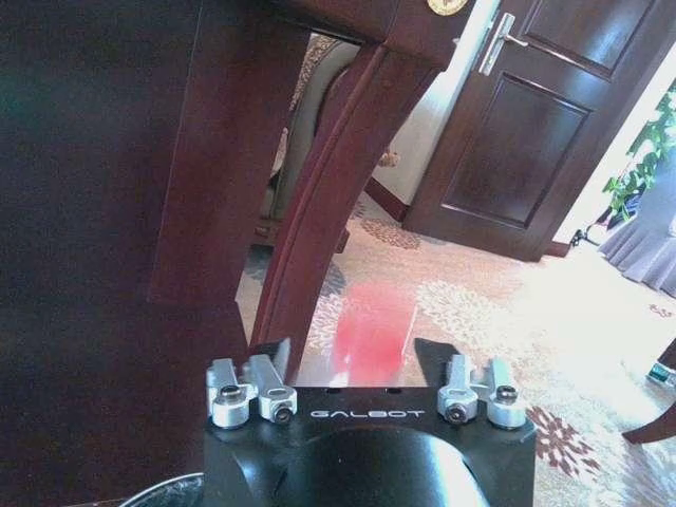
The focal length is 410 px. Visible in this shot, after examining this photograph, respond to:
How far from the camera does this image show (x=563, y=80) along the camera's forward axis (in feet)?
5.549

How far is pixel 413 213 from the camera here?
1.904 metres

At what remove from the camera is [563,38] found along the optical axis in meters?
1.636

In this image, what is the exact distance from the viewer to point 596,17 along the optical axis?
1.622 meters

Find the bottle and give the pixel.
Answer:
[371,324]

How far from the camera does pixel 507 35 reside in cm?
157.7
